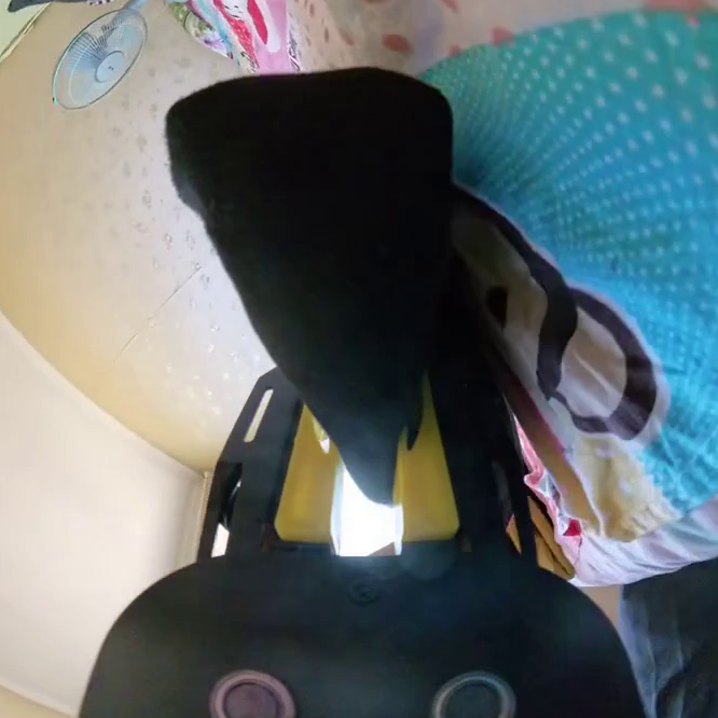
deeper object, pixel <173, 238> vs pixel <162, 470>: Pixel <162, 470>
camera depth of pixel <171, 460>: 231 cm
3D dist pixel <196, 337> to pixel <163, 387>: 55 cm
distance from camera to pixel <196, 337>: 171 cm
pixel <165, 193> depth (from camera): 118 cm
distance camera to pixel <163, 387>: 189 cm
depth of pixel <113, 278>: 138 cm
